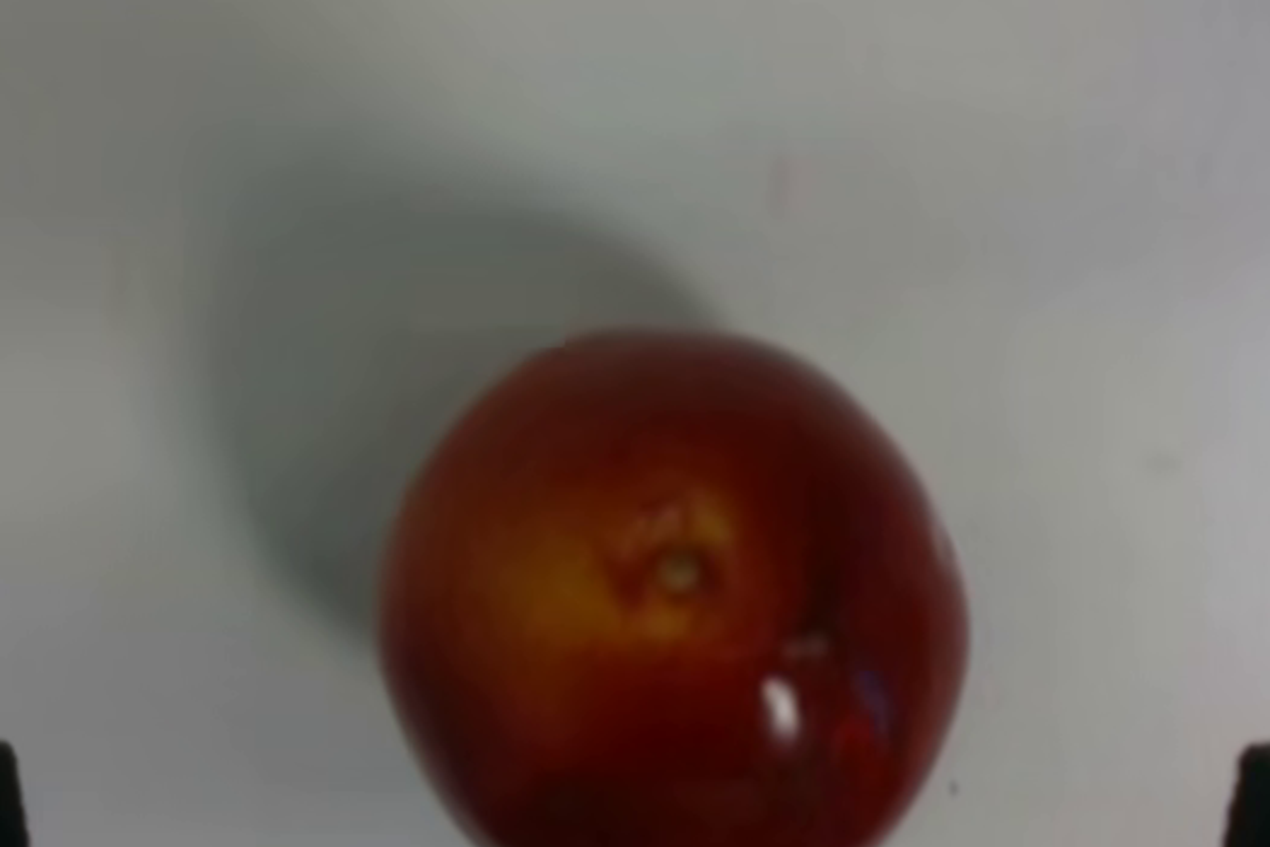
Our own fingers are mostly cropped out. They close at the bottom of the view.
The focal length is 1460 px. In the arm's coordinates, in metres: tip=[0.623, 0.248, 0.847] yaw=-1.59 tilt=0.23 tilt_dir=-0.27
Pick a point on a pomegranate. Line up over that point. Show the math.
Pomegranate: at (674, 609)
Spot straight below the gripper: (596, 723)
Gap right in the image ≈ 0.009 m
Gap up in the image ≈ 0.012 m
Image right, in the arm's axes = (cos(yaw), sin(yaw)) = (cos(-1.59), sin(-1.59)) = (-0.019, -1.000)
Image up, in the arm's axes = (-sin(yaw), cos(yaw)) = (1.000, -0.019)
Move = gap right · image right + gap up · image up = 0.009 · (-0.019, -1.000) + 0.012 · (1.000, -0.019) = (0.012, -0.009) m
Goal = tip + move = (0.623, 0.248) + (0.012, -0.009) = (0.635, 0.239) m
Distance to move = √(0.012² + (-0.009)²) = 0.015 m
Lined up before the move (within 0.02 m)? 0.015 < 0.02, so yes
